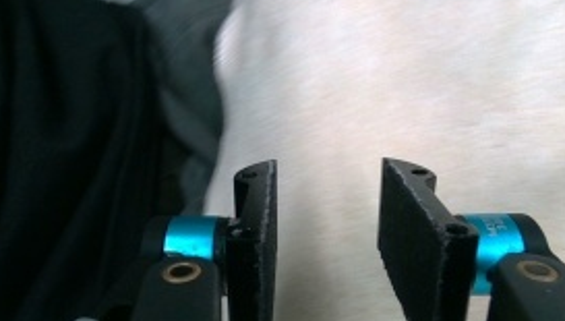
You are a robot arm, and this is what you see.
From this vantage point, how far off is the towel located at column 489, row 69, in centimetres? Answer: 16.3 cm.
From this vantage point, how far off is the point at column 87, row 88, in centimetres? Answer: 24.2 cm.
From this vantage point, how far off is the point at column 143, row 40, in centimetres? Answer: 30.5 cm.
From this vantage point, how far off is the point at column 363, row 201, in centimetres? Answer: 13.9 cm.
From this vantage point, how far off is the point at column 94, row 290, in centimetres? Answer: 20.2 cm.
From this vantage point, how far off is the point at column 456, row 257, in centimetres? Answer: 7.2 cm.
